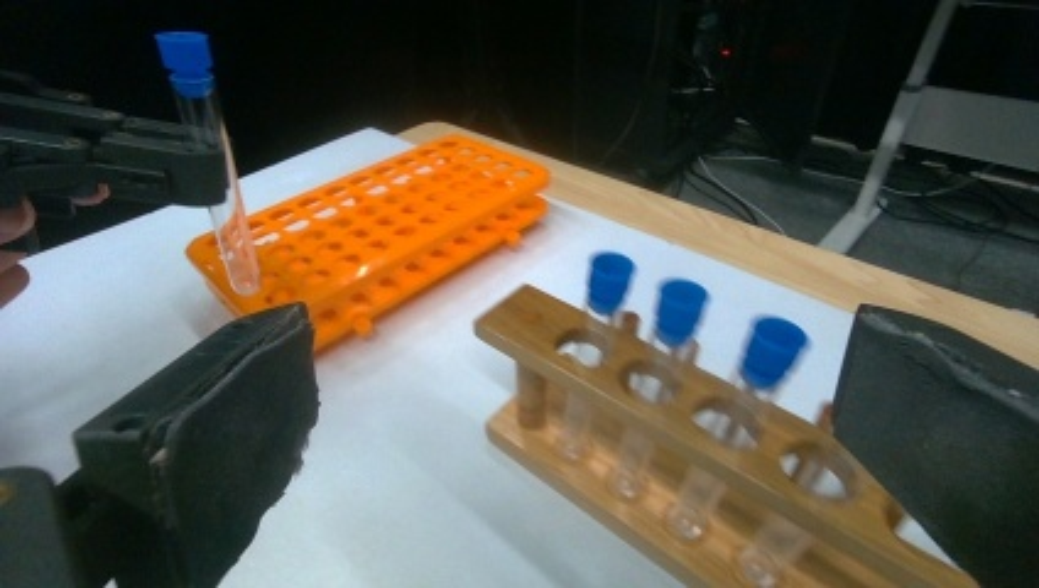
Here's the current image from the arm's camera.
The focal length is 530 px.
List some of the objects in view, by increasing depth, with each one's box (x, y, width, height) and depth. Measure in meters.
1. wooden test tube rack: [475, 287, 500, 301]; 0.149 m
2. orange plastic test tube rack: [186, 135, 363, 215]; 0.342 m

